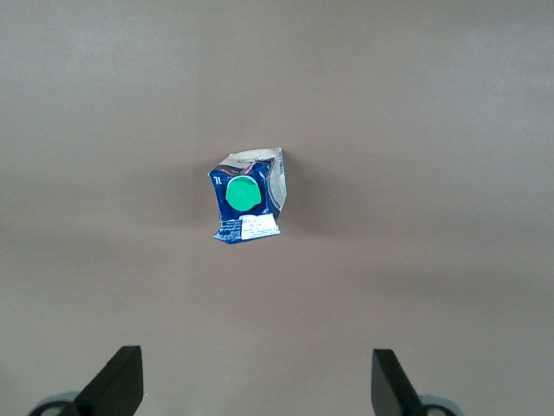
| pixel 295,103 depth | 21.4 inches |
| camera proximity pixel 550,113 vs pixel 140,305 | pixel 550,113 |
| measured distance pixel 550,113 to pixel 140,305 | 26.4 inches |
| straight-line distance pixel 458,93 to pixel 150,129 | 17.0 inches |
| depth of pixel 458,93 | 20.9 inches |
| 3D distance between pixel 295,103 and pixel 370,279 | 11.3 inches |
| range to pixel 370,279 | 23.6 inches |
